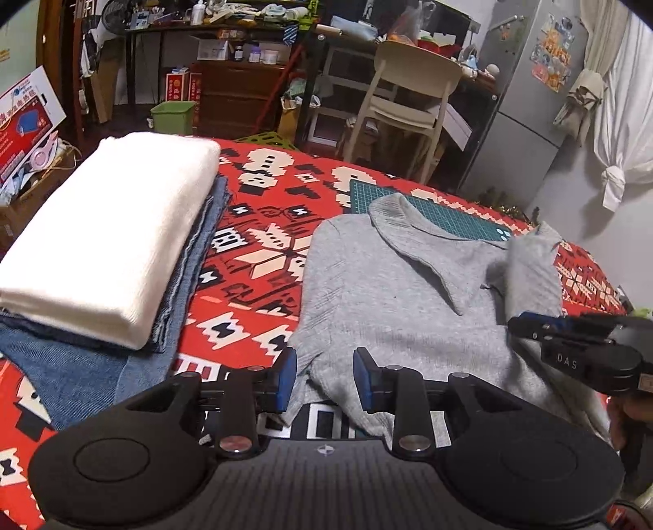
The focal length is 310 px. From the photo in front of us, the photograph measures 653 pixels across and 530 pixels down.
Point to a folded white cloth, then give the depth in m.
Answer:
(109, 236), 0.156 m

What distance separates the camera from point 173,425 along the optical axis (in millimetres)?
61

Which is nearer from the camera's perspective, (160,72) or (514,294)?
(514,294)

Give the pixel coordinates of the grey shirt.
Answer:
(391, 309)

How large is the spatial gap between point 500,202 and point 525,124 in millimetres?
480

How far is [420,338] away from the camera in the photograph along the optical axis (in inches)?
8.85

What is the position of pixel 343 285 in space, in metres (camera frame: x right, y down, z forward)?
(0.014, 0.001, 0.264)

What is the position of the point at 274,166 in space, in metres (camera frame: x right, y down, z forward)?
(-0.074, -0.167, 0.405)

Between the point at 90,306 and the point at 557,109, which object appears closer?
the point at 90,306

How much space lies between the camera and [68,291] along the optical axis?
12.6 cm

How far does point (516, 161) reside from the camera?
1.368m

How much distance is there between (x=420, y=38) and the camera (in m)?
1.124

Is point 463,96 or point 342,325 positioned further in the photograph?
point 463,96

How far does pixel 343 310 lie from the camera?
0.788ft

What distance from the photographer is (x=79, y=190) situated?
0.176 metres

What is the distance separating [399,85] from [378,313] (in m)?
1.096

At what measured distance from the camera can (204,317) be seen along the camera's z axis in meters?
0.218

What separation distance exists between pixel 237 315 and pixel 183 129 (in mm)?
1562

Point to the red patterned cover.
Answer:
(261, 261)

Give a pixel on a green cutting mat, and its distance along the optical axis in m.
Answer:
(444,212), 0.431 m

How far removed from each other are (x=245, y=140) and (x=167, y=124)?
45.5 cm
